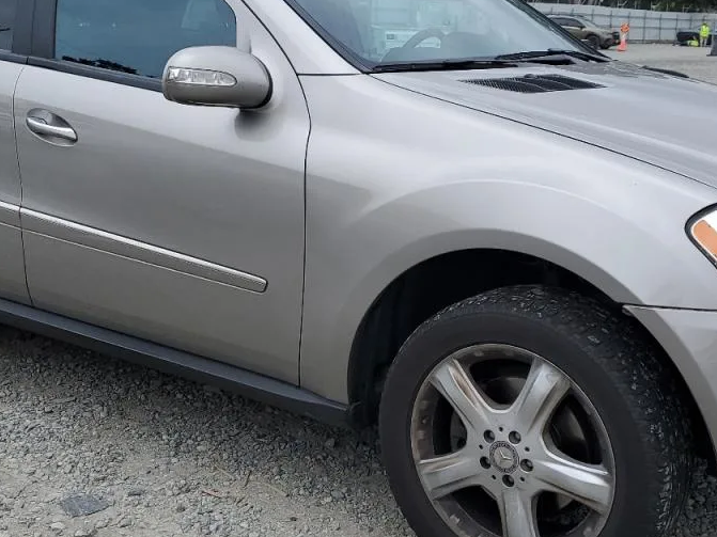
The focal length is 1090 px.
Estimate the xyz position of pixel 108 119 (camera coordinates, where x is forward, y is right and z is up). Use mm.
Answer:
(3182, -732, 438)

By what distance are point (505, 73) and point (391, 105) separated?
54cm

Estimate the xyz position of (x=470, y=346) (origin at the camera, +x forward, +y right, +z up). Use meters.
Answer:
(2.56, 0.26, -0.18)

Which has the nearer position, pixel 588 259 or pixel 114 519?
pixel 588 259

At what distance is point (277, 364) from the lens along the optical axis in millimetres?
2964

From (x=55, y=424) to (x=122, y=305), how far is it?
720mm

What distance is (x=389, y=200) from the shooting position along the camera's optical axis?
8.72ft

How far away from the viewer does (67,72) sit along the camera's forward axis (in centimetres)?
335

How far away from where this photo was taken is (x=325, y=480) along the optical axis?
11.0ft

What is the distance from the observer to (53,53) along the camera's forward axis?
3.42m

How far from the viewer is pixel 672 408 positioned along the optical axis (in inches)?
95.2

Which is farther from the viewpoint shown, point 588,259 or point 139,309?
point 139,309

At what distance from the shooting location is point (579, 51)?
3776 mm

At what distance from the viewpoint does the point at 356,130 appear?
2755mm

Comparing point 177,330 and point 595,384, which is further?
point 177,330

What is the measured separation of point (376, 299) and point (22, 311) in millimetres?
1456

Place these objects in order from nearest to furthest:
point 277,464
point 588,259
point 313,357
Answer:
point 588,259
point 313,357
point 277,464

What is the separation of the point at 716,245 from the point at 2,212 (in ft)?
7.44

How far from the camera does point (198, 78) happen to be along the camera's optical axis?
2.79m

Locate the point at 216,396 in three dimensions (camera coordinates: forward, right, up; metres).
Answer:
(3.98, -0.52, -0.47)

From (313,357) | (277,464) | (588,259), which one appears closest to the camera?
(588,259)

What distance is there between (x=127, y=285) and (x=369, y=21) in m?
1.05

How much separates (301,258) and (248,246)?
7.0 inches
